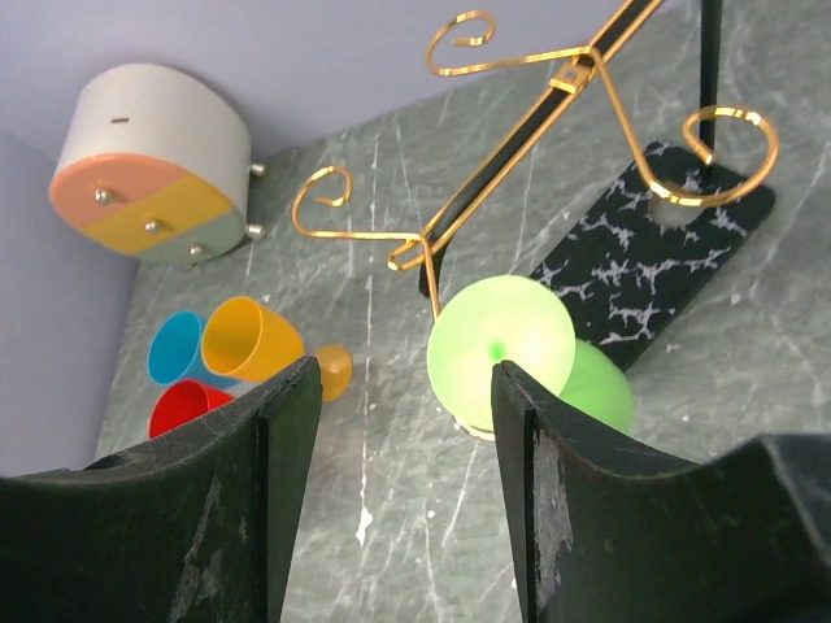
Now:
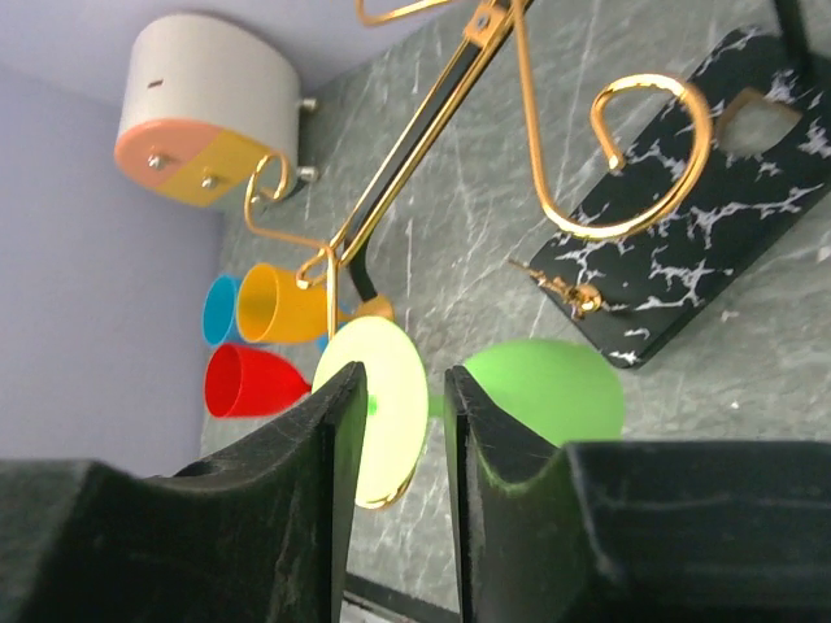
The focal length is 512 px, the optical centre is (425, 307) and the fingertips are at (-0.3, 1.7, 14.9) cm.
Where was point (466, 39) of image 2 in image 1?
[554, 87]
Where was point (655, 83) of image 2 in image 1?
[745, 115]
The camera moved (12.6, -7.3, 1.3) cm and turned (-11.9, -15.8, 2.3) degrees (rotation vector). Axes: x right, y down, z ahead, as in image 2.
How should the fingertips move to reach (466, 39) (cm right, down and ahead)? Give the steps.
Same point in image 1: (554, 87)
Lens distortion: small
Corrected for the turn = (554, 87) rotated by (11.9, 15.8, -2.3) degrees = (737, -104)
Disparity in x = 737 − 466 = 271 px
Pixels from centre = 737 − 425 = 312 px
Depth = (focal length × move right − pixels from centre × move ahead) ÷ disparity = (512 × 12.6 − 312 × 1.3) ÷ 271 = (6451.2 − 405.6) ÷ 271 = 6045.6 ÷ 271 = 22.3 cm
Right of the camera = (x − centre x) × depth ÷ focal length = (466 − 425) × 22.3 ÷ 512 = 1.8 cm
Down from the camera = (y − centre y) × depth ÷ focal length = (39 − 307) × 22.3 ÷ 512 = -11.7 cm
From the fingertips = (right, down, depth) − fingertips = (1.8, -11.7, 22.3) − (-0.3, 1.7, 14.9) = (2.1, -13.4, 7.4) cm
Between the fingers? no
